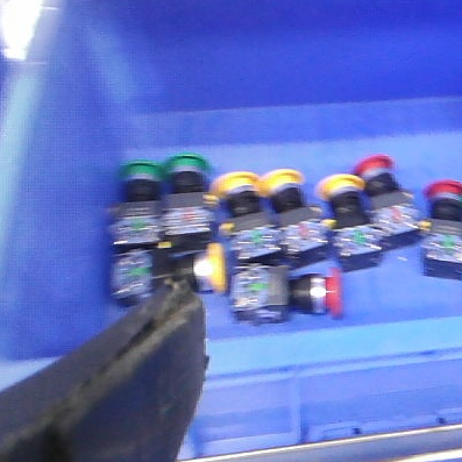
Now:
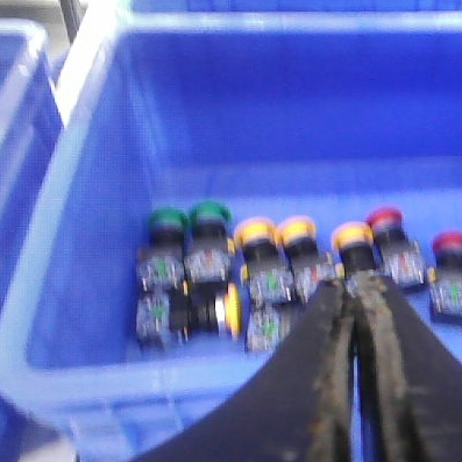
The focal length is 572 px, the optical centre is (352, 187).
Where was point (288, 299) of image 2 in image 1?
[276, 258]
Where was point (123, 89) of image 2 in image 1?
[81, 31]
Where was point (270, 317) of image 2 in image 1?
[257, 277]
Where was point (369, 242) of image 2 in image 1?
[359, 194]
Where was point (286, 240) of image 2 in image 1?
[271, 193]
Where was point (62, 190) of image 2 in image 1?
[13, 154]
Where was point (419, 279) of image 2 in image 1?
[412, 232]
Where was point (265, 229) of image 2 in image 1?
[248, 182]
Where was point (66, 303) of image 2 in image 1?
[29, 278]
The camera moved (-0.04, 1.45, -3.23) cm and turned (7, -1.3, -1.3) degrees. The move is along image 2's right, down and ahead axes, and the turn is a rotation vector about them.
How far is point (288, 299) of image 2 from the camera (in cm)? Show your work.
Same point in image 1: (276, 258)
Lens distortion: small
With the camera's turn undone = (276, 258) rotated by (-7, 1.3, 1.3) degrees = (285, 328)
Parallax in y = 328 − 299 = 29 px
Pixels from centre = 328 − 187 = 141 px
Depth = (focal length × move down − pixels from centre × move ahead) ÷ parallax = (572 × 1.45 − 141 × (-3.23)) ÷ 29 = (829.4 − (-455.43)) ÷ 29 = 1284.83 ÷ 29 = 44.3 cm
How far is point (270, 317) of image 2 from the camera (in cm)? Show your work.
Same point in image 1: (257, 277)
Lens distortion: small
With the camera's turn undone = (257, 277) rotated by (-7, 1.3, 1.3) degrees = (265, 348)
Parallax in y = 348 − 317 = 31 px
Pixels from centre = 348 − 187 = 161 px
Depth = (focal length × move down − pixels from centre × move ahead) ÷ parallax = (572 × 1.45 − 161 × (-3.23)) ÷ 31 = (829.4 − (-520.03)) ÷ 31 = 1349.43 ÷ 31 = 43.5 cm
